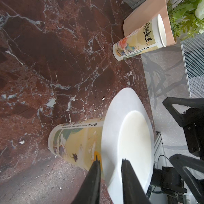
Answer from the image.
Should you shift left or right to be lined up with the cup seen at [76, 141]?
Left, I think.
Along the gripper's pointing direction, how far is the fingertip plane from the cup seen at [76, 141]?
Around 0.051 m to go.
